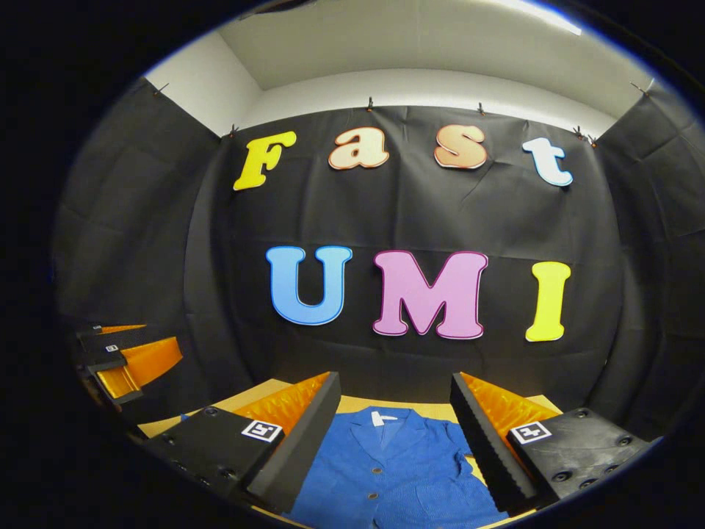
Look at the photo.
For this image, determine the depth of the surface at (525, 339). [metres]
0.567m
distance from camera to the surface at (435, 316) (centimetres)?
67.1cm
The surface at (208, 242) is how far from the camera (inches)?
34.0in
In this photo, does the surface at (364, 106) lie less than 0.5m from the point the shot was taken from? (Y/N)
N
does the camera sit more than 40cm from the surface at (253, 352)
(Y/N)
Y
